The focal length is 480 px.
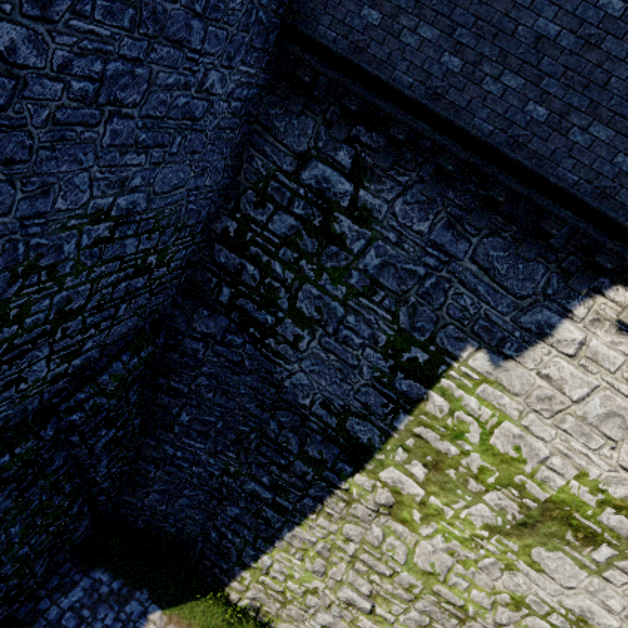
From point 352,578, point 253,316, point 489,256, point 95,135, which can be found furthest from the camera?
point 352,578

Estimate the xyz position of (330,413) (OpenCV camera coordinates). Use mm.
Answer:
(381, 2378, 11288)

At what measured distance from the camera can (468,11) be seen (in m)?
7.20

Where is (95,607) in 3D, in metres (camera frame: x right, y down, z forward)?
(-5.38, 7.25, 11.51)

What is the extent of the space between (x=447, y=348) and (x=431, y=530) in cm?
481

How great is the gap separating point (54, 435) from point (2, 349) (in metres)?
2.99

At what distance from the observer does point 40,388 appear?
854 centimetres

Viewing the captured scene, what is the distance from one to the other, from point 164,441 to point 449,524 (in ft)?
24.3

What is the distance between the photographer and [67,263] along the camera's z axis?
23.3 ft

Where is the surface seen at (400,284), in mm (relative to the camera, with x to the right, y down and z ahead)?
(1718, -585, 9561)

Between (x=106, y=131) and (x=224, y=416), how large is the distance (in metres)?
7.76

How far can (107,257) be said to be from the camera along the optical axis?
7.92 meters

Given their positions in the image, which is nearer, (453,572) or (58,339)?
(58,339)

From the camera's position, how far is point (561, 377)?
9.01 m

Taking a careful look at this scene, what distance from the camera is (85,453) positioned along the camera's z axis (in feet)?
33.8

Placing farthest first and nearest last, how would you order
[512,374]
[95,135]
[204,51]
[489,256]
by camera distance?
[512,374], [489,256], [204,51], [95,135]

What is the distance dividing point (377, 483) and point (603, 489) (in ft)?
15.3

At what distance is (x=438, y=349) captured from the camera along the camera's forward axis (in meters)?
9.73

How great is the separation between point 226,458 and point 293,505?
2117 millimetres

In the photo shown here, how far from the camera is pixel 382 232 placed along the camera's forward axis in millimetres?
9331

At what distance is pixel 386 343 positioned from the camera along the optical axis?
33.2 ft

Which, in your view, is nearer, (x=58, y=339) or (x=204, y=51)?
(x=204, y=51)

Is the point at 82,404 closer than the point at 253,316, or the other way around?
the point at 82,404
